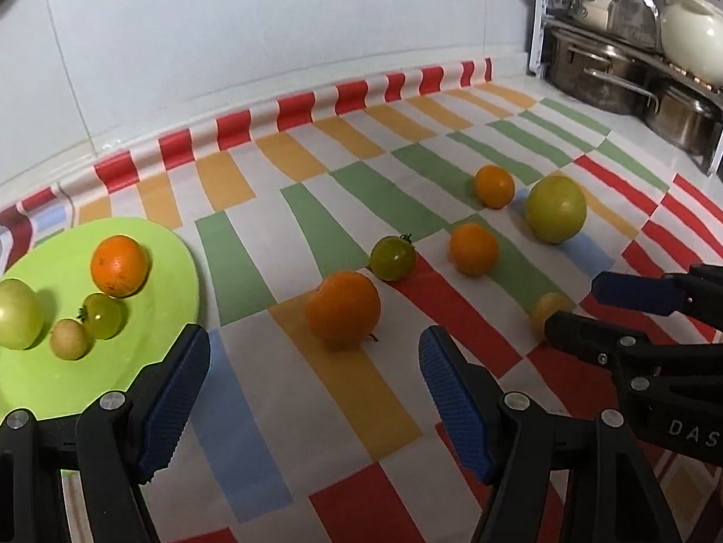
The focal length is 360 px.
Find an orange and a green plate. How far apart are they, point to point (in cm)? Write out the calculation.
Orange: at (343, 309), depth ≈ 17.3 cm
Green plate: at (27, 389), depth ≈ 16.5 cm
Difference across the image ≈ 21.5 cm
Depth difference = 17.3 - 16.5 = 0.8 cm
Straight-line distance = √(difference across the image² + depth difference²) = √(21.5² + 0.8²) = 21.5 cm
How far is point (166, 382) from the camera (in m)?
0.083
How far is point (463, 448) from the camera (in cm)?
7.2
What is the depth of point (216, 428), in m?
0.159
